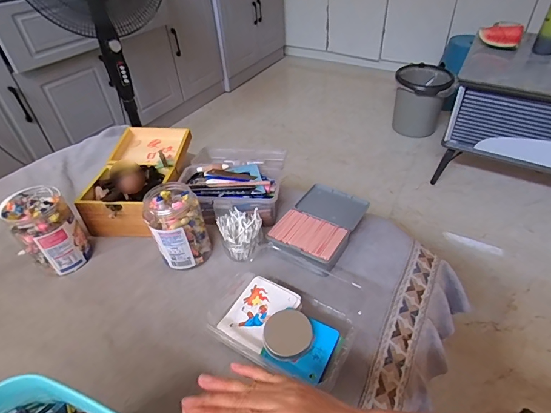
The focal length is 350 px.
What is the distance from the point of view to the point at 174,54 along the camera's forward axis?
5.936ft

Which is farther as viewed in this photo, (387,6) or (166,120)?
(387,6)

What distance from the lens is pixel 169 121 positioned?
198.6 centimetres

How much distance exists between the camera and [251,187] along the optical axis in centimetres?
65.1

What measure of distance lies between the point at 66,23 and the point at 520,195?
1769mm

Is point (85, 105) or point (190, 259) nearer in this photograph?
point (190, 259)

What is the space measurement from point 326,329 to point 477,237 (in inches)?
41.77

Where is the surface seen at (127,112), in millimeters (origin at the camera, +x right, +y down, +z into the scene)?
(-588, -378, 1449)

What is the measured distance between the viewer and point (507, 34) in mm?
1273

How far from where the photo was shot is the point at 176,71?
1862 millimetres

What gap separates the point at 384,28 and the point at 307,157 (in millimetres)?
1235

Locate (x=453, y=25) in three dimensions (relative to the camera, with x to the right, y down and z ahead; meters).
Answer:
(1.145, -1.160, 2.144)

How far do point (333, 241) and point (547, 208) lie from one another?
1214 mm

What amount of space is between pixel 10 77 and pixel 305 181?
1134 mm

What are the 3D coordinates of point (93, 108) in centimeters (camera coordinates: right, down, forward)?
(-76.8, -41.6, 154.8)

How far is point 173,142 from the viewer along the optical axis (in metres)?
0.80

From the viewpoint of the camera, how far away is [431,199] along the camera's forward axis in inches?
55.74

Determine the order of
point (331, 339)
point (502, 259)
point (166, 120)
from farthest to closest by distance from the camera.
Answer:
point (166, 120) → point (502, 259) → point (331, 339)

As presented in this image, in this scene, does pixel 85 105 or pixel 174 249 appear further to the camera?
pixel 85 105

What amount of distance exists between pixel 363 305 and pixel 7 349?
51.1cm

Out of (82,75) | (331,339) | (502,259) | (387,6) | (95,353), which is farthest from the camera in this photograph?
(387,6)

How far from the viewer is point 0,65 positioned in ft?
4.01

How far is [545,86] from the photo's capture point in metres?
1.21
